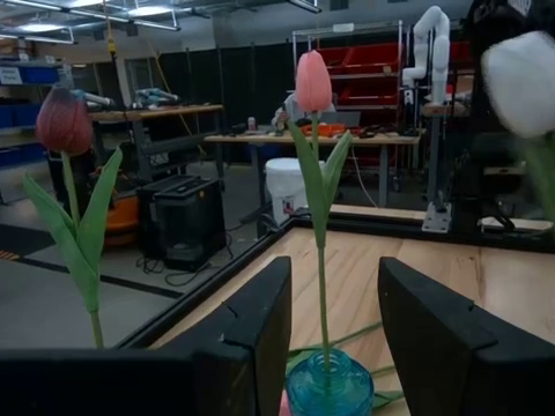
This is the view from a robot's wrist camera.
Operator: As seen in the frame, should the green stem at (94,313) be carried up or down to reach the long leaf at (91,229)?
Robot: Up.
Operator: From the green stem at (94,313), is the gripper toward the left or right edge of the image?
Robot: Right.
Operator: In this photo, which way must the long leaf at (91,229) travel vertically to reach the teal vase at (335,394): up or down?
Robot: Down.
